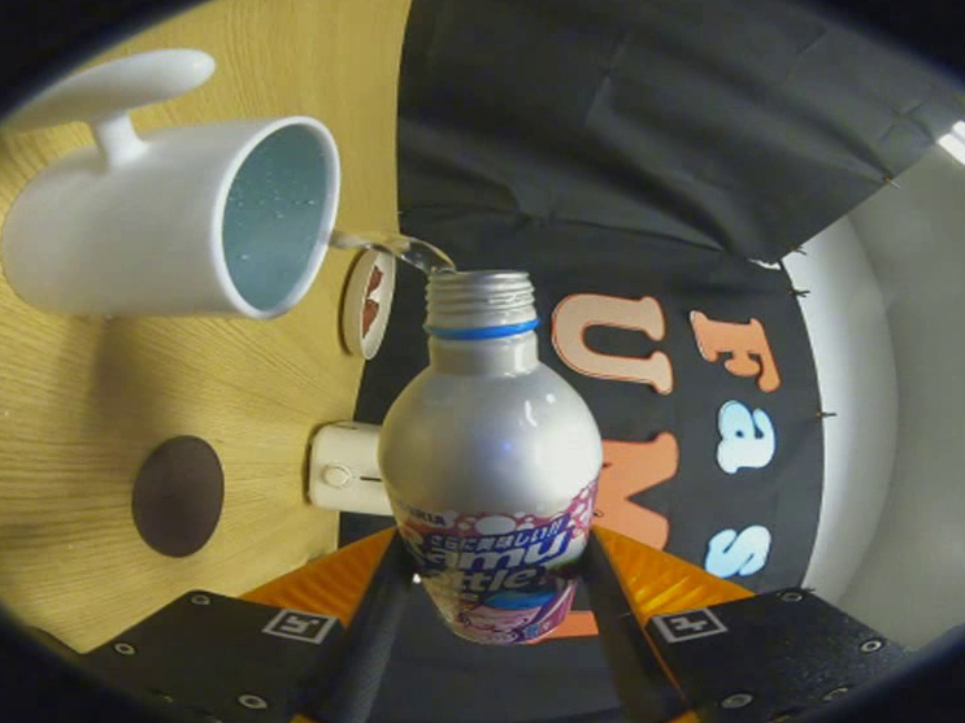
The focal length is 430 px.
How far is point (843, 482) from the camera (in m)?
1.10
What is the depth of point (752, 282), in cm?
103.9
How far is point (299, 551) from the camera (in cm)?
47.5
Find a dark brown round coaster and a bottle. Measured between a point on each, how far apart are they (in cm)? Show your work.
Dark brown round coaster: at (182, 478), depth: about 20.5 cm
Bottle: at (488, 452), depth: about 9.8 cm
Offset in the image plane: about 19.2 cm
Depth offset = 20.5 - 9.8 = 10.7 cm
Straight-line distance = sqrt(offset in the image plane^2 + depth offset^2) = sqrt(19.2^2 + 10.7^2) = 22.0 cm
